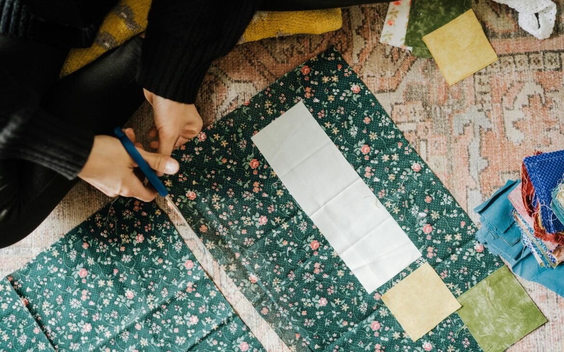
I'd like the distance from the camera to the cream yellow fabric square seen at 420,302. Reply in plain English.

That's 104.8 cm.

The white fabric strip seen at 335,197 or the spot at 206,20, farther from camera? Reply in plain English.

It's the white fabric strip seen at 335,197.

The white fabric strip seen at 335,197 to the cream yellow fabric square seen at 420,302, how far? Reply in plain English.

Roughly 23.1 cm in a straight line.

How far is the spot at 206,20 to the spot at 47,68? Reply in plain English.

About 29.7 cm, straight-line.

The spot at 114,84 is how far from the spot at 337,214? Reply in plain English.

43.3 cm

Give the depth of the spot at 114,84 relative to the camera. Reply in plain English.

Close to 100.1 cm.

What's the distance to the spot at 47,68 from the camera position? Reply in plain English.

Roughly 97.2 cm.

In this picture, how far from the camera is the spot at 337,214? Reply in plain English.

Approximately 105.9 cm.

